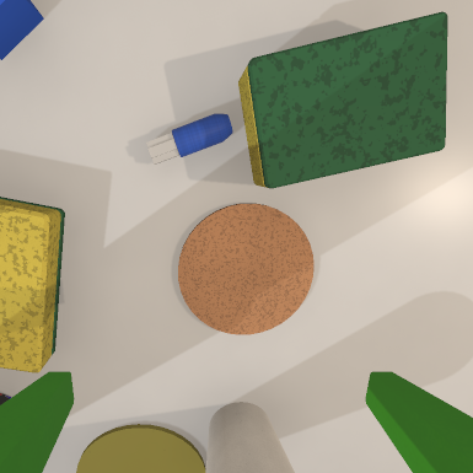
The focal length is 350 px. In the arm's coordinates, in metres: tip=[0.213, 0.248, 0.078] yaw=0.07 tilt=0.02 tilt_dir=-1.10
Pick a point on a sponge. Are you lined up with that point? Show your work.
Sponge: at (347, 102)
Where the gripper would land: (205, 279)
Error right in the image ≈ 0.061 m
Error up in the image ≈ 0.095 m
Image right, in the arm's axes = (cos(yaw), sin(yaw)) = (cos(0.07), sin(0.07)) = (0.998, 0.070)
Image up, in the arm's axes = (-sin(yaw), cos(yaw)) = (-0.070, 0.998)
Move = error right × image right + error up × image up = 0.061 × (0.998, 0.070) + 0.095 × (-0.070, 0.998) = (0.054, 0.099) m
Goal = tip + move = (0.213, 0.248) + (0.054, 0.099) = (0.267, 0.347) m
Distance to move = √(0.054² + 0.099²) = 0.113 m
Lined up (within 0.02 m)? 0.113 ≥ 0.02, so no
